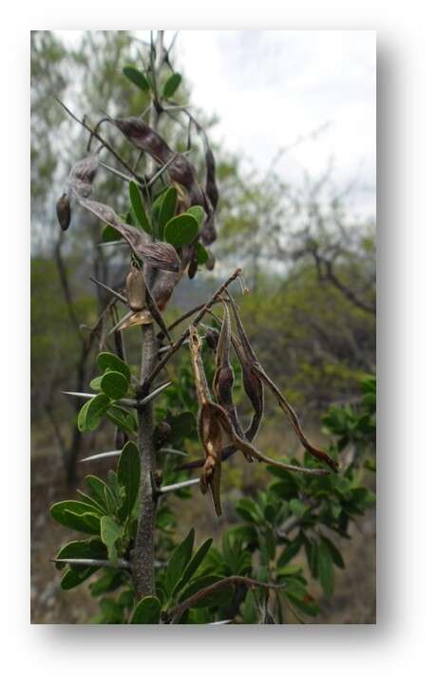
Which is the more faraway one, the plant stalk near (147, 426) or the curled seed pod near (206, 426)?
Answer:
plant stalk
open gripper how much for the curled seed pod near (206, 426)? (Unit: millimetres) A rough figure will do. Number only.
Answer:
9
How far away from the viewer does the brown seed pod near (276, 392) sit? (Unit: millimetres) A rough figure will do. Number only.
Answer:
421
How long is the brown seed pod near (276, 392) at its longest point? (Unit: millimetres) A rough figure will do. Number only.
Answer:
93
